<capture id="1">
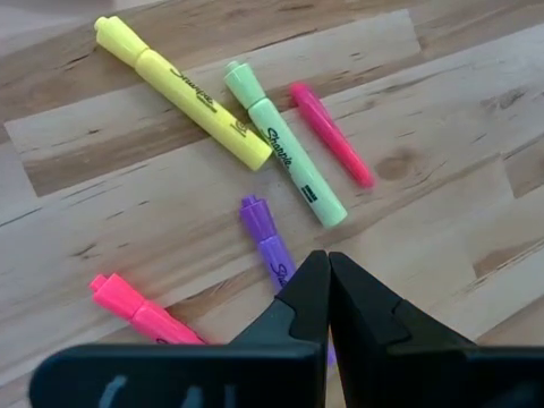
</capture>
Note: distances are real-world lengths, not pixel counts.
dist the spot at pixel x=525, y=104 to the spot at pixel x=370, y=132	151 millimeters
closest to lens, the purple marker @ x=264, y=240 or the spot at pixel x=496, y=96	the purple marker @ x=264, y=240
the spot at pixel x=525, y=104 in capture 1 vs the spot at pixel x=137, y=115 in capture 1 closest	the spot at pixel x=137, y=115 in capture 1
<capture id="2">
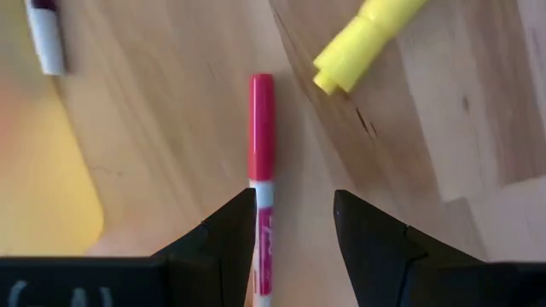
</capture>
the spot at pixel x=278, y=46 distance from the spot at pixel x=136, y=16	68 millimeters
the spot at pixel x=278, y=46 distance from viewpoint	119 millimeters
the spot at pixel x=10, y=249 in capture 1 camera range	213 millimeters
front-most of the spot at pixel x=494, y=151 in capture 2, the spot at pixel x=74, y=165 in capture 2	the spot at pixel x=494, y=151 in capture 2
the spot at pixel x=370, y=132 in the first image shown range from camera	263 millimeters
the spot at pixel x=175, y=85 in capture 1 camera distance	216 millimeters
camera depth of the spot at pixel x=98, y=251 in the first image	223 millimeters
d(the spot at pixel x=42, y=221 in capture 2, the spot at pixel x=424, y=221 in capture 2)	167 millimeters
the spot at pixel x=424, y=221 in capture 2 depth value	124 millimeters
